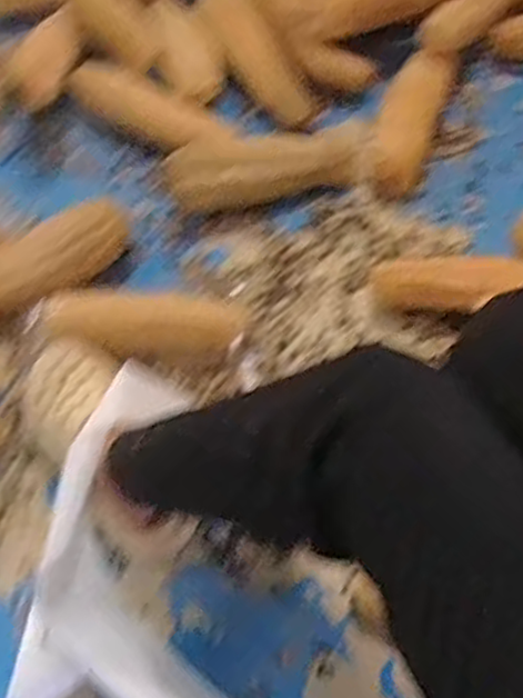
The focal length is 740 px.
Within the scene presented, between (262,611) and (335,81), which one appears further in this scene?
(335,81)

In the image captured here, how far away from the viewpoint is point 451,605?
0.419 metres

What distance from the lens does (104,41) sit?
3.458 feet

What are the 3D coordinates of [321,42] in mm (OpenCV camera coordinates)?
(86, -429, 1038)

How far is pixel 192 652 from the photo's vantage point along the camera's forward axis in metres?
0.751

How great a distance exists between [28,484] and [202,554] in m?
0.221

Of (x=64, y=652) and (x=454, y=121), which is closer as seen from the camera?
(x=64, y=652)

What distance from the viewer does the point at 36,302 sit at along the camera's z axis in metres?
0.895

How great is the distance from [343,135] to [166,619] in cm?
65.2

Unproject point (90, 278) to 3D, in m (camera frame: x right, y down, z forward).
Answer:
(-0.196, -0.083, 0.904)

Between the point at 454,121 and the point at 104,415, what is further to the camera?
the point at 454,121

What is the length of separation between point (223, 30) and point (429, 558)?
34.16 inches

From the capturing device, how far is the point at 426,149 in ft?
3.252

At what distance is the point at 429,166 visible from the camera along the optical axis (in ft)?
3.276

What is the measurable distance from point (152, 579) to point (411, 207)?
0.556m

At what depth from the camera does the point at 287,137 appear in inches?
37.81

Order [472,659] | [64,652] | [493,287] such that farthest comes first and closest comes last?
[493,287] > [64,652] > [472,659]

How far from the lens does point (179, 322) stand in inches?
34.52

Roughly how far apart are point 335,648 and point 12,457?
1.365 ft

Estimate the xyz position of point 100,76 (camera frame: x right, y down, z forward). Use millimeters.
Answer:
(-216, -374, 1057)

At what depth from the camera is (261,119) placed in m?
1.025

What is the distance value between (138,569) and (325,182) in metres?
0.533

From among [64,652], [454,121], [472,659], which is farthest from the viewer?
[454,121]
